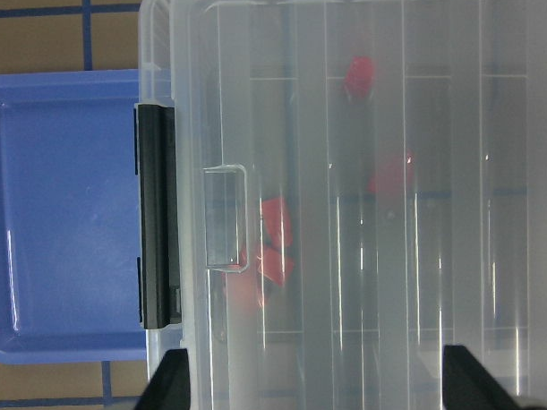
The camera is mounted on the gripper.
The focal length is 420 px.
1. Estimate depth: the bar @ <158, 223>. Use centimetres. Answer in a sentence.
From the viewpoint of this photo, the bar @ <158, 223> is 32.0 centimetres away.
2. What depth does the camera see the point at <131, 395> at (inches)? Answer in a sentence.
From the lens, the point at <131, 395> is about 19.9 inches away.
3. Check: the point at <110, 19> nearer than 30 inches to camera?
Yes.
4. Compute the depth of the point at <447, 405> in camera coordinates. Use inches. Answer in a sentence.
The distance between the lens and the point at <447, 405> is 5.5 inches.
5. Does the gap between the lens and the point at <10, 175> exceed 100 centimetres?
No.
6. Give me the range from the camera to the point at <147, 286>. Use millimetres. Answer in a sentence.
The range from the camera to the point at <147, 286> is 320 millimetres.
